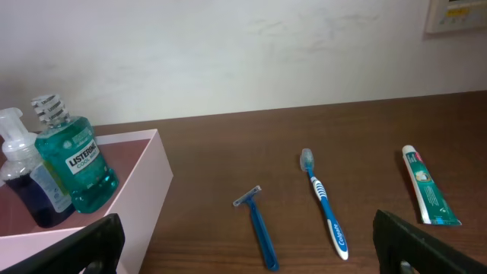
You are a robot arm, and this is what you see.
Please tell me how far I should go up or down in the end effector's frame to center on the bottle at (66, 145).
Down 7.5 centimetres.
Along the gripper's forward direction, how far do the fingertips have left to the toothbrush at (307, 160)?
26.3 centimetres.
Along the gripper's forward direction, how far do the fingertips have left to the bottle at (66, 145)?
21.6 centimetres.
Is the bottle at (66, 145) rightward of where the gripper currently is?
Nope.
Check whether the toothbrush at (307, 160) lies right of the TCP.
Yep.
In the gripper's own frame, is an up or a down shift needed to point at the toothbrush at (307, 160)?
Down.
